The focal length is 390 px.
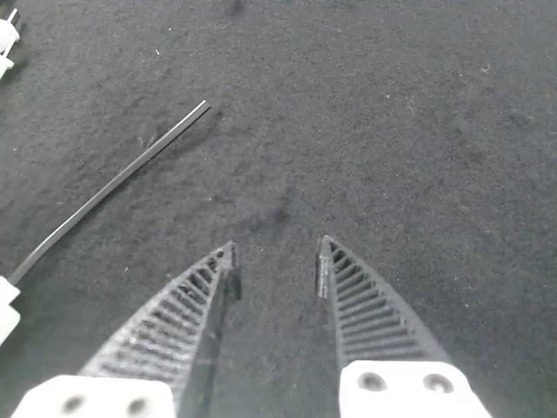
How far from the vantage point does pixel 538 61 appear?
23.6cm

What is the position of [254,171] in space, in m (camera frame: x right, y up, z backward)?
(-0.010, 0.017, -0.208)

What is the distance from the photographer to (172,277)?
0.604 feet

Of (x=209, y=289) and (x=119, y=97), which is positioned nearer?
(x=209, y=289)

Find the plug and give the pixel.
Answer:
(8, 36)

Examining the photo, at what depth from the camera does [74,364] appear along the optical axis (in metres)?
0.17

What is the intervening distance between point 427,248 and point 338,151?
2.62 inches

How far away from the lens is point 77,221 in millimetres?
197

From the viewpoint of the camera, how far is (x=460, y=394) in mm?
74

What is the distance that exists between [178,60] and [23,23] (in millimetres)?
113

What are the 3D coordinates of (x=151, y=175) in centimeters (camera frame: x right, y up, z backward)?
(-6.4, 1.5, -20.8)

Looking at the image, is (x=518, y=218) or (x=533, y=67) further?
(x=533, y=67)

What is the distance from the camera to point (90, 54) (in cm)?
24.6

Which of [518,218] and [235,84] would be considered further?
[235,84]

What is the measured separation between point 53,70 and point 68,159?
6.8cm

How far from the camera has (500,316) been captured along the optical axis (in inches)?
6.83

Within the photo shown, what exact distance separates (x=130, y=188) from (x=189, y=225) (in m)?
0.04

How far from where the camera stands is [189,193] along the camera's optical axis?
0.666 feet
